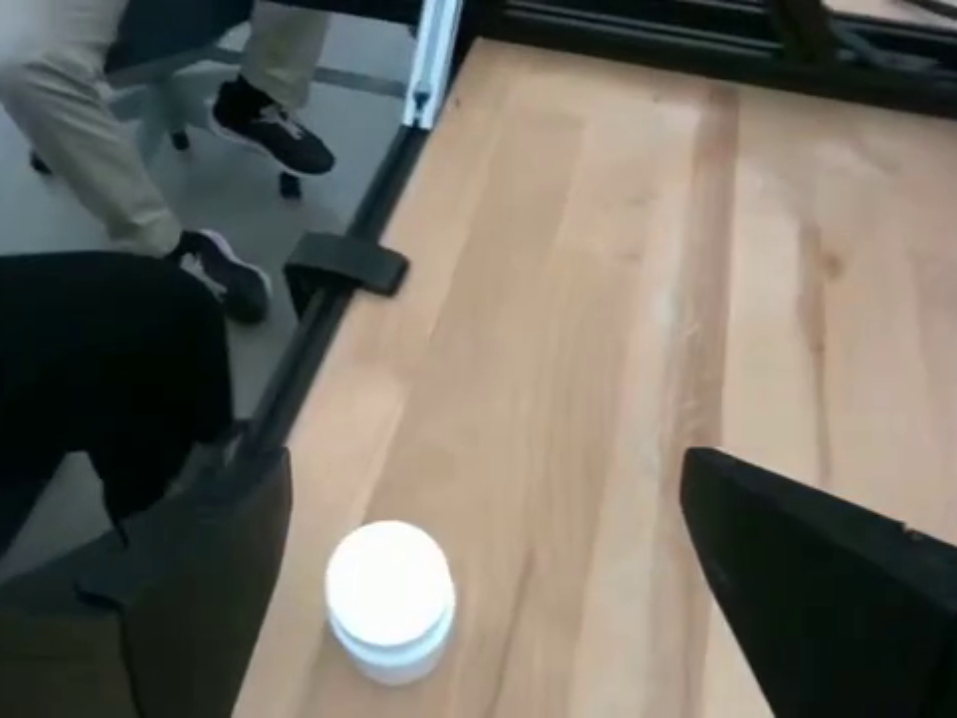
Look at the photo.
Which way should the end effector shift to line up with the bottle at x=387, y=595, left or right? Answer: left
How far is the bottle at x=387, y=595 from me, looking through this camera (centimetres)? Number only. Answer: 17.9
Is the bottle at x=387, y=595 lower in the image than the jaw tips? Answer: yes
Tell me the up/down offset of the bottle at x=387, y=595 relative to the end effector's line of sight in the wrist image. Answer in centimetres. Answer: down 6.8
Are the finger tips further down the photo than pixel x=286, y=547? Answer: no
